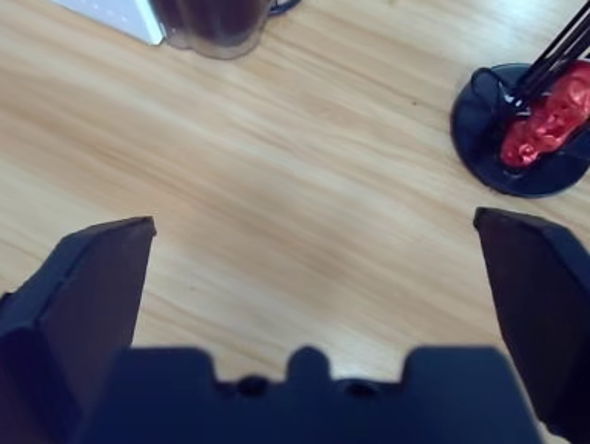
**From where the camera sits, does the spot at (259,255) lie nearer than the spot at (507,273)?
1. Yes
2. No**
2

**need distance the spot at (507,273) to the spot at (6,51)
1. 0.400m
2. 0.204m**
1

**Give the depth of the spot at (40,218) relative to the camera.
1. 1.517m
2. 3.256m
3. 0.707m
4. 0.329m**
4

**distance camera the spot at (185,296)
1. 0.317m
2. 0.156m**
1

